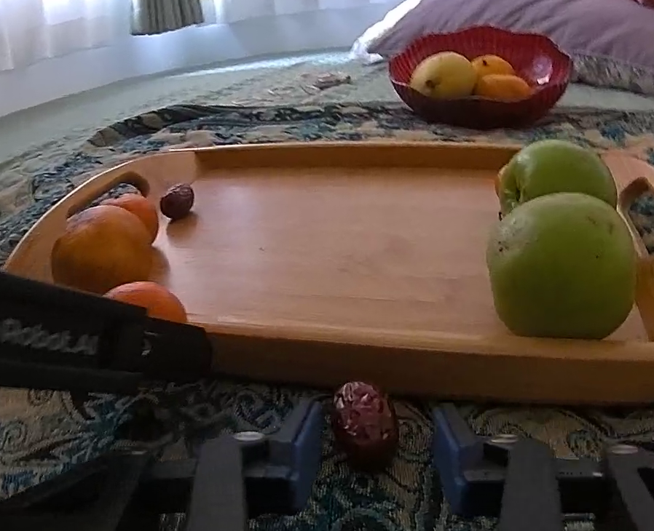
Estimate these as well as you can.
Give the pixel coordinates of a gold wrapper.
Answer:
I can't answer that: there isn't a gold wrapper in the photo.
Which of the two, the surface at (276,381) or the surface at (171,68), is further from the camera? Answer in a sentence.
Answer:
Seen from the camera, of the surface at (276,381) and the surface at (171,68) the further one is the surface at (171,68).
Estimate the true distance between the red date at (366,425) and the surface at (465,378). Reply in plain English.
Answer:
Straight-line distance, the red date at (366,425) to the surface at (465,378): 4.1 centimetres.
